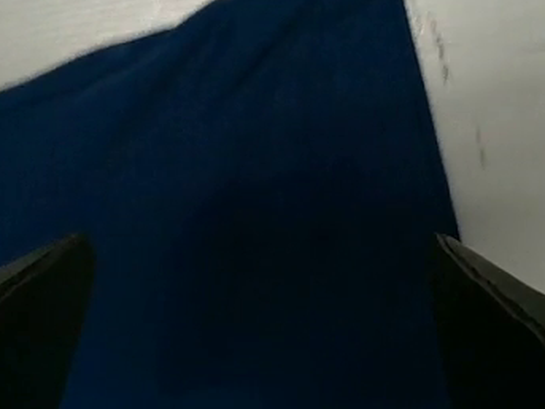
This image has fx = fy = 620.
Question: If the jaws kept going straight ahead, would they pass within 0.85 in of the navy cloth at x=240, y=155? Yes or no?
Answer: No.

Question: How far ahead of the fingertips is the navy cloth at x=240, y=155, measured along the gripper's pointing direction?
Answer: 6.3 cm.

